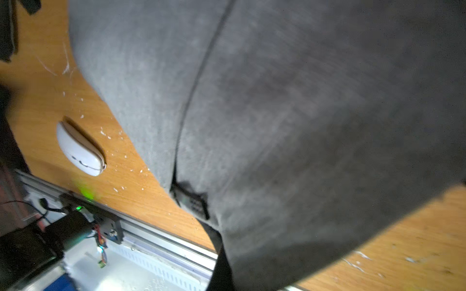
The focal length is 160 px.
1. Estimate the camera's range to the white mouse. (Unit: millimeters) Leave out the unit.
276
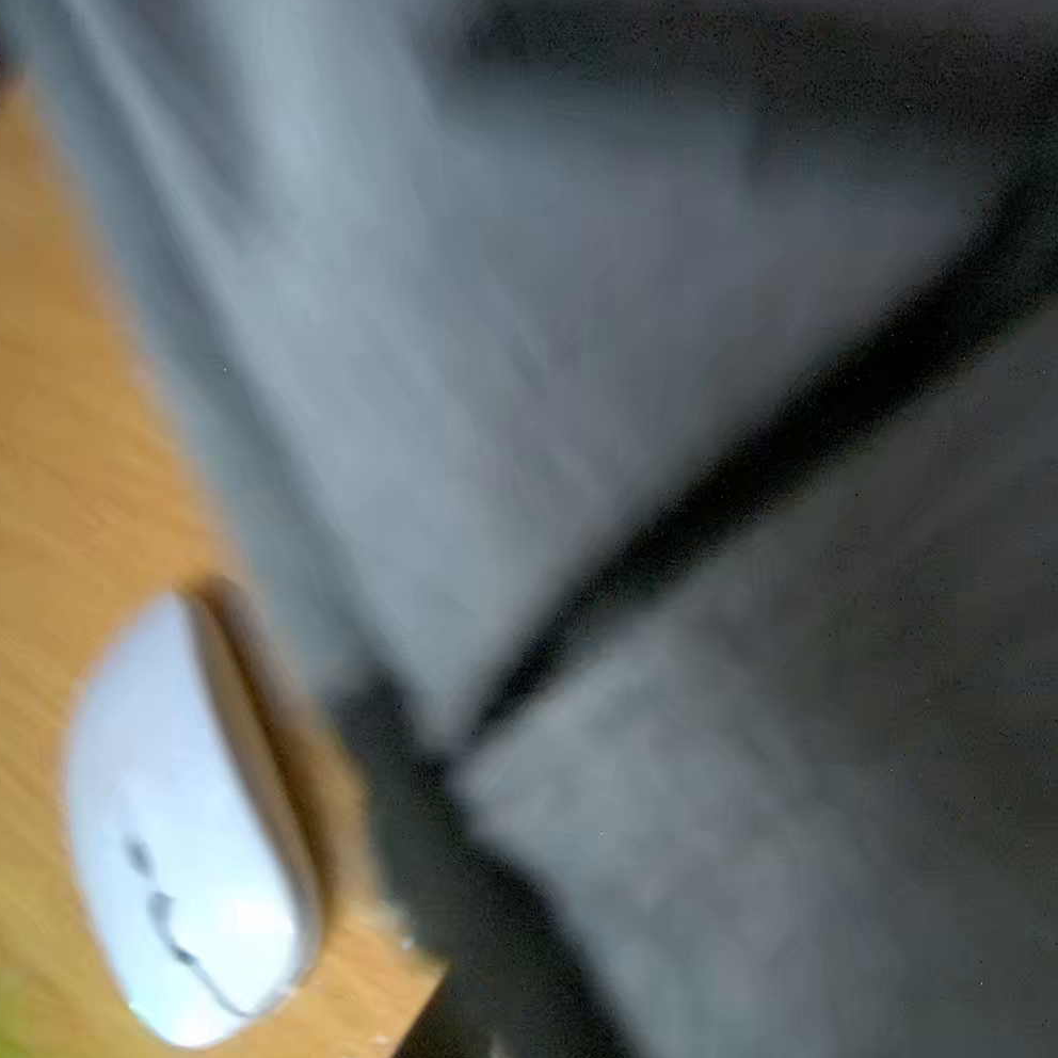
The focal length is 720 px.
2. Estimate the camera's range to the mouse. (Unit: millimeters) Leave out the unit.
171
